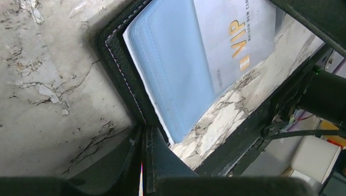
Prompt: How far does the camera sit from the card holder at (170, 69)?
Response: About 13.0 centimetres

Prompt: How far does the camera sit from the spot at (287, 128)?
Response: About 44.3 centimetres

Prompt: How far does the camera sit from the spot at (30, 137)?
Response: About 9.8 centimetres

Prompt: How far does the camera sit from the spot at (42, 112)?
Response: About 9.8 centimetres

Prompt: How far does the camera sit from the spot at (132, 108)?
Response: About 12.9 centimetres

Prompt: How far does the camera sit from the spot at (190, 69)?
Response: About 14.3 centimetres

